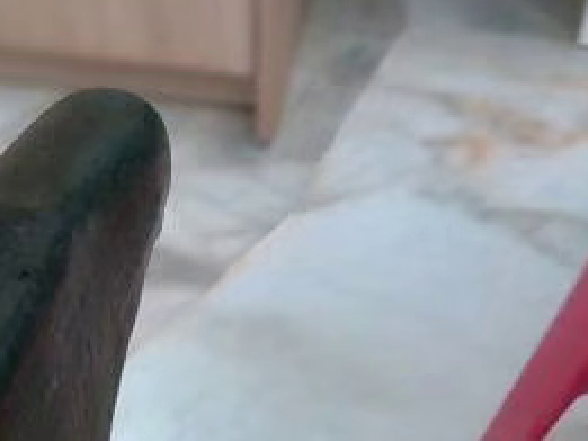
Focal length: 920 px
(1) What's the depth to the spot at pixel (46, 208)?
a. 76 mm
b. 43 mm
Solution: a.
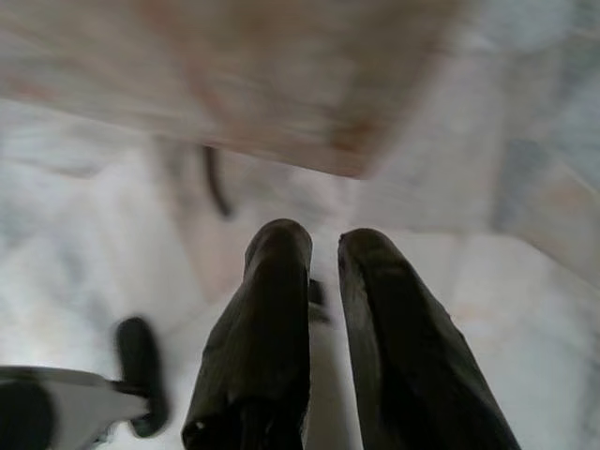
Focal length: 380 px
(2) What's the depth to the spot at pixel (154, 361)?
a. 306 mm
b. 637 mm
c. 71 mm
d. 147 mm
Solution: b.
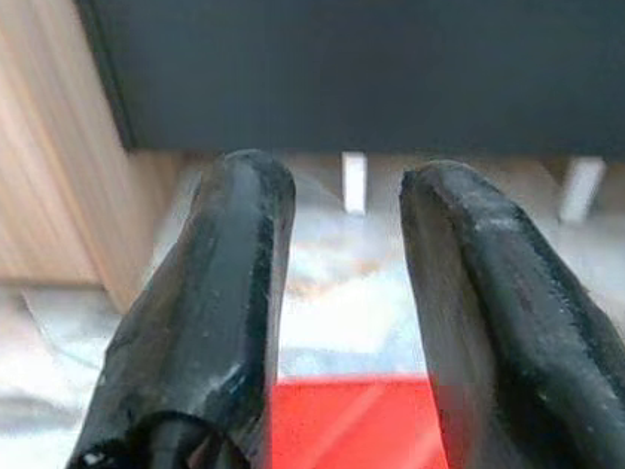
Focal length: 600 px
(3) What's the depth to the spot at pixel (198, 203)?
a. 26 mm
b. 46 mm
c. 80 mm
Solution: c.
